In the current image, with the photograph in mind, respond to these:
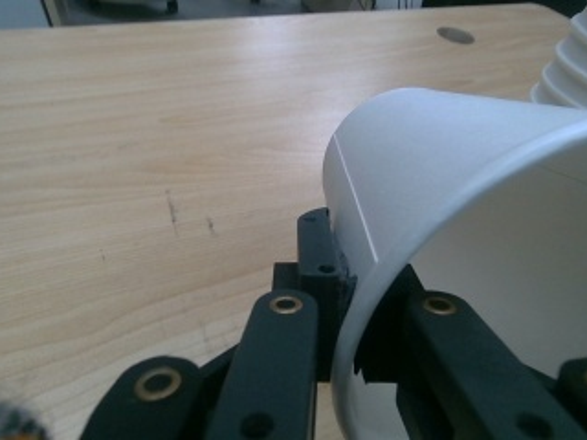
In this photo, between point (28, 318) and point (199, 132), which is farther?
point (199, 132)

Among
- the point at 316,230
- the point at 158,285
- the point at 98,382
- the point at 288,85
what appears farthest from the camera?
the point at 288,85

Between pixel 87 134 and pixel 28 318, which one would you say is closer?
pixel 28 318

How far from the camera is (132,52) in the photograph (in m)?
0.385

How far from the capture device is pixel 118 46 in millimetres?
389

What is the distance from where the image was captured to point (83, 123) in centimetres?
30.4

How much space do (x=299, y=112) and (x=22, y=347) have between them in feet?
0.847

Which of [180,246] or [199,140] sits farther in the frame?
[199,140]

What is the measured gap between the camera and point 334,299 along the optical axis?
0.260 ft

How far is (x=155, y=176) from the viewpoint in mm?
274

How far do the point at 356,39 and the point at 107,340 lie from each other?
41.4cm

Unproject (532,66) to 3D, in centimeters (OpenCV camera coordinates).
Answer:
(28.4, -18.2, 46.7)

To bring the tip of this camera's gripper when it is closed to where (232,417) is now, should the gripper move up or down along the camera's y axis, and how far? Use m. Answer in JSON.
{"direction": "down", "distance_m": 0.018}

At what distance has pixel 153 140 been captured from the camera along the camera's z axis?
0.982 ft

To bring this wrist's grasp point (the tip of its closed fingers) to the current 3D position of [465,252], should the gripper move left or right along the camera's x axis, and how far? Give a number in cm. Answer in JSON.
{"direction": "right", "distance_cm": 6.0}

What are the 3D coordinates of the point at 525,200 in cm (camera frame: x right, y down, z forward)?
(8.4, -0.7, 14.3)

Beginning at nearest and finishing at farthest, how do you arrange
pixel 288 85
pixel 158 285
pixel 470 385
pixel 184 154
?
1. pixel 470 385
2. pixel 158 285
3. pixel 184 154
4. pixel 288 85

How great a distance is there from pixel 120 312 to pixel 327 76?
0.296 m

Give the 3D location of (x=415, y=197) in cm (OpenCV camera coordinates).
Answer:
(2.3, -0.4, 7.5)

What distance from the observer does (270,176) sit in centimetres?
28.7

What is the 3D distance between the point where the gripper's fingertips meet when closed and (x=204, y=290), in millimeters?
125

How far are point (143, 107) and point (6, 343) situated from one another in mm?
206

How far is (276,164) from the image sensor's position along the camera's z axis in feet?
0.973

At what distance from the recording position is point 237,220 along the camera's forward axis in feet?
0.837

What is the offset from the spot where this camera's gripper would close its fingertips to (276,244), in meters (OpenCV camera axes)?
(-0.021, 0.008, 0.132)

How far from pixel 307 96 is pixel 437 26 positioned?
0.270 meters

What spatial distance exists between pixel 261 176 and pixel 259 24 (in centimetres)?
26.0
